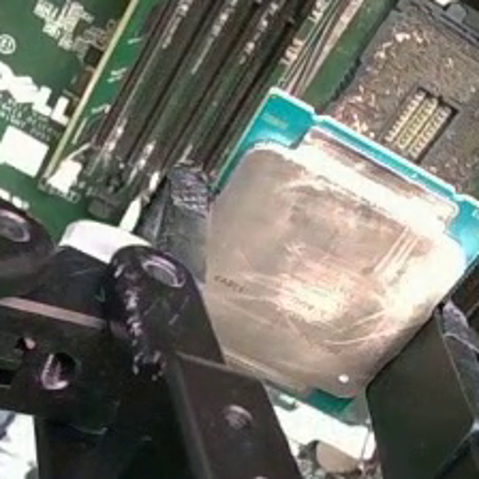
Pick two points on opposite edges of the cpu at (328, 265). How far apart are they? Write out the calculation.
Real span ≈ 4.2 cm
Endpoints: (212, 198), (423, 320)
Span in the image = √((423 − 212)² + (320 − 198)²) = 244 px
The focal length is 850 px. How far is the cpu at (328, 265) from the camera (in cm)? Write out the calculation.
Distance from the camera = focal length × real span ÷ span in the image = 850 × 4.2 ÷ 244 = 14.6 cm
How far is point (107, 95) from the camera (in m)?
0.223
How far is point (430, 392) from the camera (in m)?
0.138
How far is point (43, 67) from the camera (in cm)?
23.7
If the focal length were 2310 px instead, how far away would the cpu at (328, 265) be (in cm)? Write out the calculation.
Distance from the camera = focal length × real span ÷ span in the image = 2310 × 4.2 ÷ 244 = 39.8 cm
